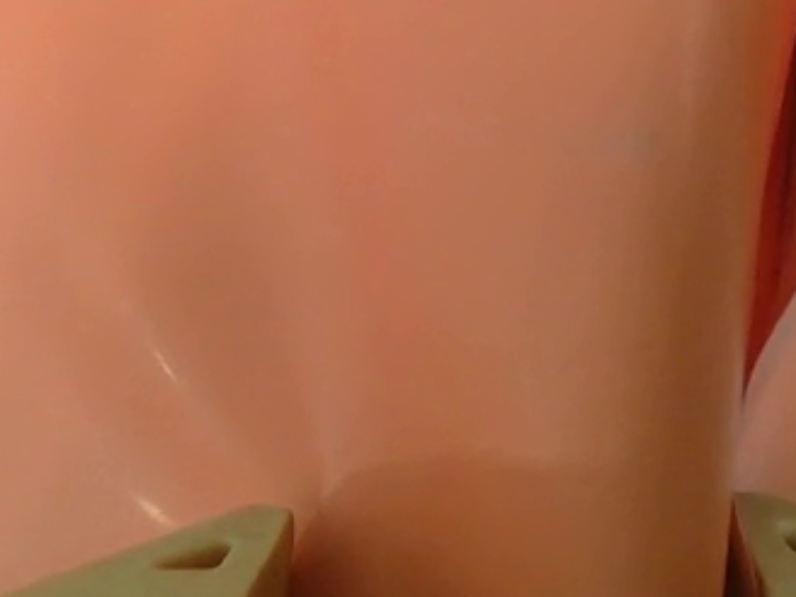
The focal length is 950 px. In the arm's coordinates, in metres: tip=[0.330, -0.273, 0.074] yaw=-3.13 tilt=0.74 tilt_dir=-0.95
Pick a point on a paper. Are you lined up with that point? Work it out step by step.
Paper: at (333, 107)
Spot straight below the gripper: (500, 542)
Gap right in the picture ≈ -0.010 m
Gap up in the picture ≈ 0.041 m
Picture right, in the arm's axes = (cos(yaw), sin(yaw)) = (cos(-3.13), sin(-3.13)) = (-1.000, -0.012)
Picture up, in the arm's axes = (-sin(yaw), cos(yaw)) = (0.012, -1.000)
Move = gap right · picture right + gap up · picture up = -0.010 · (-1.000, -0.012) + 0.041 · (0.012, -1.000) = (0.010, -0.041) m
Goal = tip + move = (0.330, -0.273) + (0.010, -0.041) = (0.340, -0.314) m
Length of the move = √(0.010² + (-0.041)²) = 0.042 m
Lined up (within 0.02 m)? 0.042 ≥ 0.02, so no
